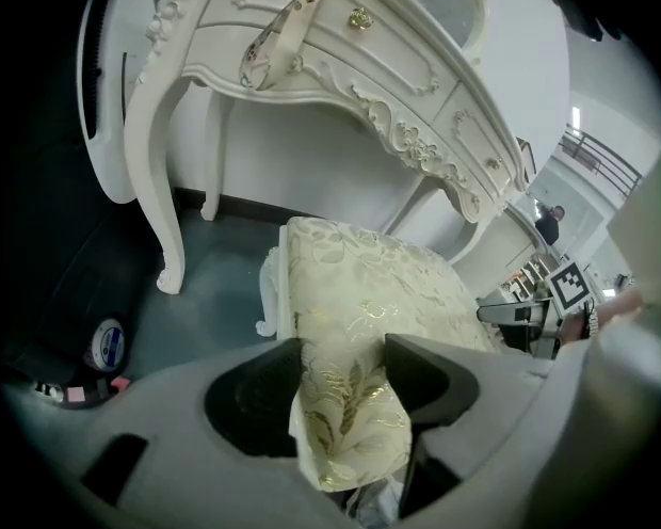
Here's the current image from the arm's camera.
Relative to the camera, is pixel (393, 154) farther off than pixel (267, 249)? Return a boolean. false
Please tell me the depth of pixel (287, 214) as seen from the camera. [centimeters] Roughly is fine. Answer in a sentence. Pixel (287, 214) lies at roughly 76 centimetres from the camera.
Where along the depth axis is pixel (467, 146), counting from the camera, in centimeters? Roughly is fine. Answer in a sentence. In camera coordinates, pixel (467, 146) has a depth of 23 centimetres.
